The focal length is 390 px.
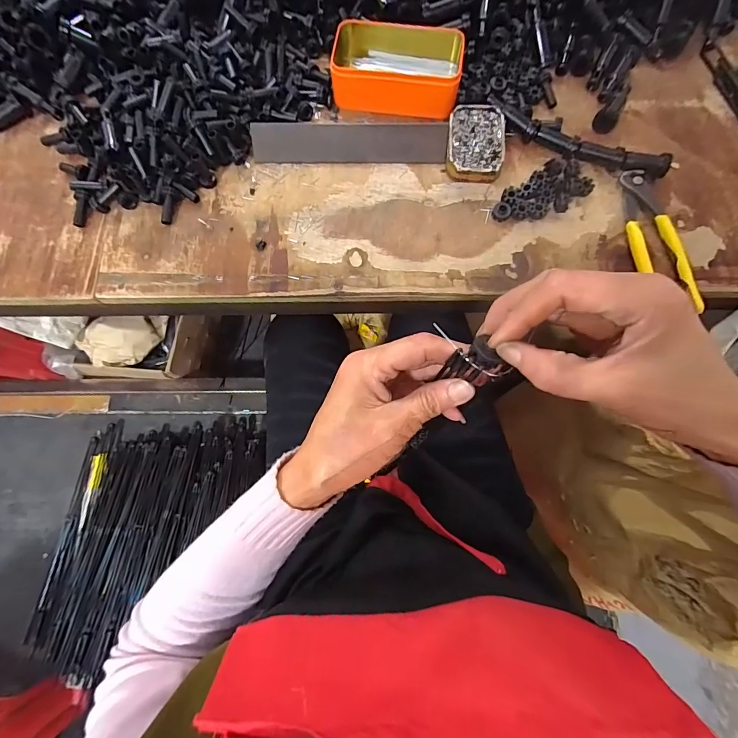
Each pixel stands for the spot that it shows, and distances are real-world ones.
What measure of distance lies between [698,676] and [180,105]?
1.219 metres

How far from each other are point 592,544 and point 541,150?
0.538 meters

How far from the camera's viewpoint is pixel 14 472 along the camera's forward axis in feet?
3.583

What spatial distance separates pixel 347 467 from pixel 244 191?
35.3cm

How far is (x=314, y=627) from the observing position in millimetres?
243

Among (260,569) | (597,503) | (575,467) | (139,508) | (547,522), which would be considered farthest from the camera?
(139,508)

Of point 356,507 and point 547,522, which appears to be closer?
point 356,507

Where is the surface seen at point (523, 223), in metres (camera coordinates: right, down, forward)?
(0.168, -0.159, 0.425)

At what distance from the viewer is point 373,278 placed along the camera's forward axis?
1.351ft

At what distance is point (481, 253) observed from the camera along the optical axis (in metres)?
0.419

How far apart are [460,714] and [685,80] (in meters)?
0.655

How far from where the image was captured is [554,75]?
457mm

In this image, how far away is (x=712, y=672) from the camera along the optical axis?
693 millimetres

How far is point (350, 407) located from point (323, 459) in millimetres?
36

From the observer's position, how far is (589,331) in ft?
0.767

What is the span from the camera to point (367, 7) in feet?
1.588

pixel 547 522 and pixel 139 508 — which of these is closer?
pixel 547 522

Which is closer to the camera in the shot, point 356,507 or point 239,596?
point 239,596

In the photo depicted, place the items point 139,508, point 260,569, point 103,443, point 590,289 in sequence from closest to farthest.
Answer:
1. point 590,289
2. point 260,569
3. point 139,508
4. point 103,443

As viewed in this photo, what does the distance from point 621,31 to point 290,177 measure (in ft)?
1.370

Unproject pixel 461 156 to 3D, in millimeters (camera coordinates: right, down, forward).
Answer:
(101, -234, 428)

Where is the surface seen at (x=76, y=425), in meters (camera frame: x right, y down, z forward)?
(-0.826, 0.159, 1.099)

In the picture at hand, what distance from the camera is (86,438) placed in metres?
1.080
